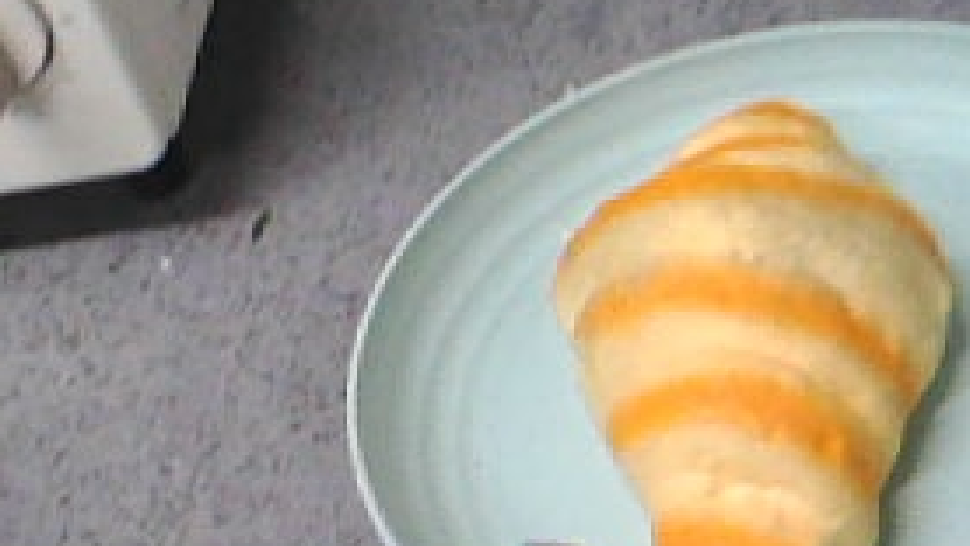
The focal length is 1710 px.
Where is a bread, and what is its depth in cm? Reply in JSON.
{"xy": [754, 306], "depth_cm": 33.7}
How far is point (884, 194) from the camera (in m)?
0.363
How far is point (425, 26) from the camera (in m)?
0.525
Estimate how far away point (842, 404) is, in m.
0.329
